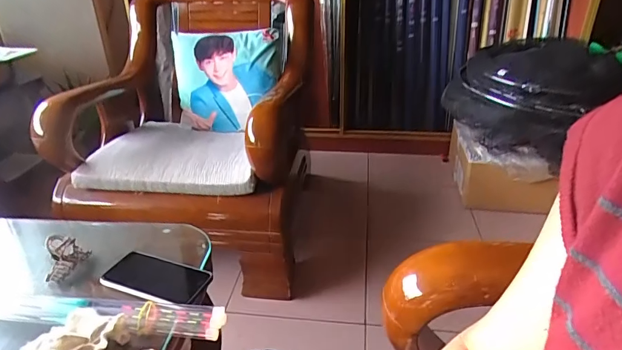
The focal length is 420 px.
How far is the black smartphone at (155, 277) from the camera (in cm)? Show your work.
Opposite edges: (109, 268), (205, 294)
Actual size parallel to the image plane: about 15.8 cm
Size in pixels = sqrt((205 - 109)^2 + (294 - 268)^2) = 99 px
Depth = focal length * actual size / size in pixels = 420 * 15.8 / 99 = 67.0 cm
